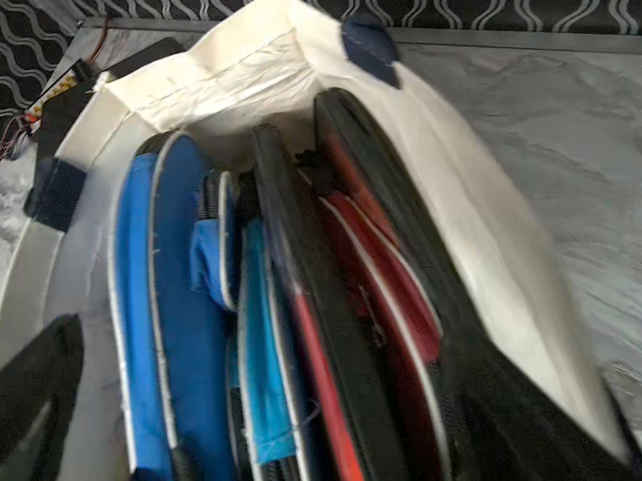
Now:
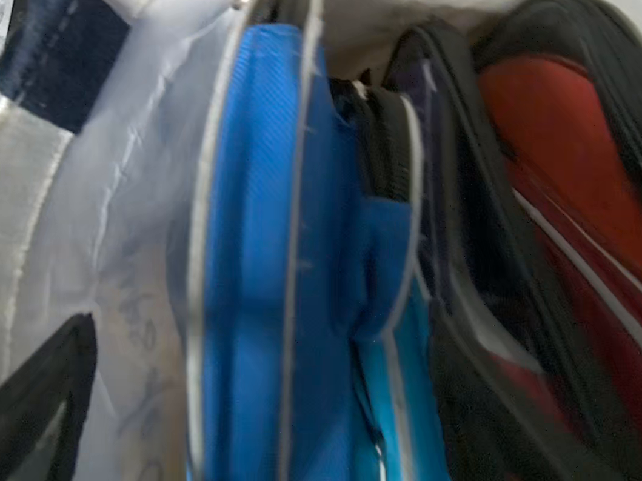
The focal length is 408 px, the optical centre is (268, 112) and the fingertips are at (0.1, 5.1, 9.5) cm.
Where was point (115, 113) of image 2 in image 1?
[88, 220]
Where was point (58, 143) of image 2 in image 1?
[57, 238]
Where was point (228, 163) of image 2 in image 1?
[126, 224]
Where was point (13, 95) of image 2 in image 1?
[32, 215]
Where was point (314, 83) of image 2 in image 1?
[161, 175]
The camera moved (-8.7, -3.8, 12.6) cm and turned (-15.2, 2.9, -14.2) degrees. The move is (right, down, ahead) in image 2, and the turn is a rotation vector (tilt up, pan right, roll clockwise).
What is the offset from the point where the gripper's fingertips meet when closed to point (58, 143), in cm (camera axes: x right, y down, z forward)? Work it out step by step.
In image 1: (57, 238)
Lens distortion: small, but non-square pixels can throw off triangulation
Depth by eye ≈ 12.5 cm
Right of the camera = (x − centre x) × depth / focal length = (58 − 268) × 12.5 / 408 = -6.4 cm
Down from the camera = (y − centre y) × depth / focal length = (143 − 112) × 12.5 / 408 = 0.9 cm
Offset = (right, down, depth) − fingertips = (-6.4, 0.9, 12.5) − (0.1, 5.1, 9.5) = (-6.5, -4.2, 3.0) cm
Is that point where the fingertips would close? no
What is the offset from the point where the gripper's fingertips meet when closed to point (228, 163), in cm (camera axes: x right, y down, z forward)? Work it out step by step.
In image 1: (126, 224)
Lens distortion: small
With the camera's turn undone = (126, 224) rotated by (15.2, -2.9, 14.2) degrees = (97, 75)
Shift in x = 97 − 228 = -131 px
Pixels from centre = 97 − 268 = -171 px
Depth = (focal length × move right − pixels from centre × move ahead) / shift = (408 × (-8.7) − (-171) × 12.6) / (-131) = (-3549.6 − (-2154.6)) / (-131) = -1395 / (-131) = 10.6 cm
Right of the camera = (x − centre x) × depth / focal length = (228 − 268) × 10.6 / 408 = -1.0 cm
Down from the camera = (y − centre y) × depth / focal length = (163 − 112) × 10.6 / 408 = 1.3 cm
Offset = (right, down, depth) − fingertips = (-1.0, 1.3, 10.6) − (0.1, 5.1, 9.5) = (-1.1, -3.8, 1.1) cm
Is that point where the fingertips would close? no
